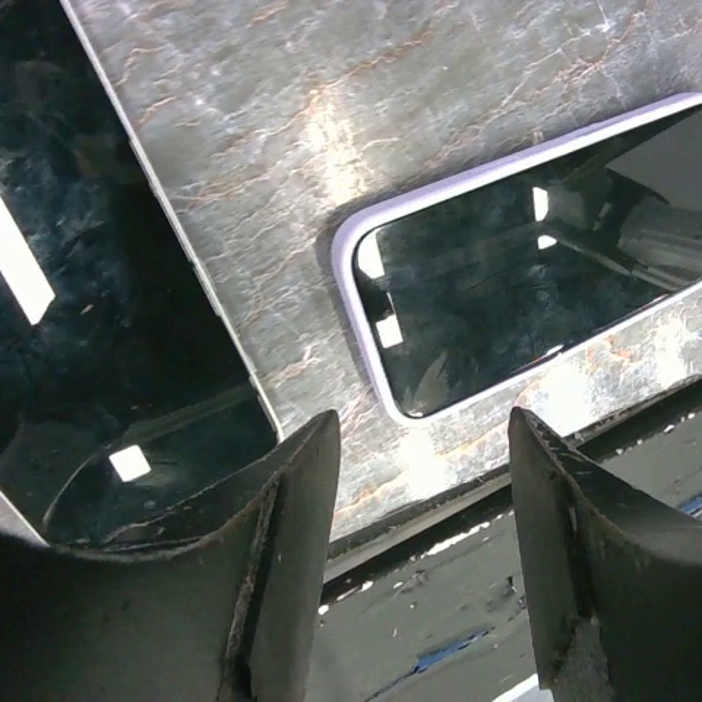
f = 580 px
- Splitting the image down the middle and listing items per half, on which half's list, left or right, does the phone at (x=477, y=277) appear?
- Right.
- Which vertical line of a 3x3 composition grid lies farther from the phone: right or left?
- Left.
